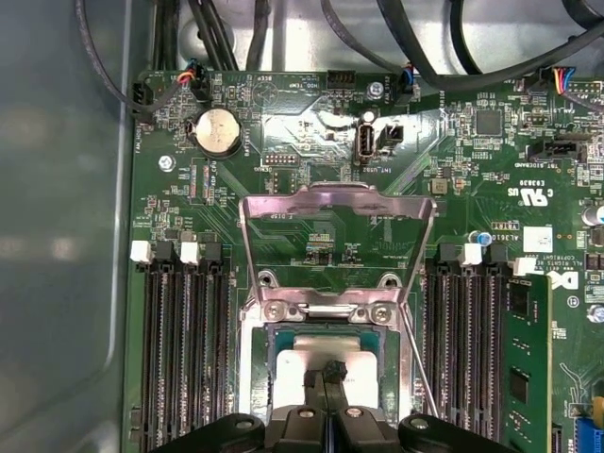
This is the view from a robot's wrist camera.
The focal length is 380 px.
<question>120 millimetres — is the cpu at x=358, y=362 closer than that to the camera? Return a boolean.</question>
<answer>False</answer>
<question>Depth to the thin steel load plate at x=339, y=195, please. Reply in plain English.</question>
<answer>I'd say 109 millimetres.</answer>
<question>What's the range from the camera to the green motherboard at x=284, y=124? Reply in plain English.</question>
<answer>172 millimetres from the camera.</answer>
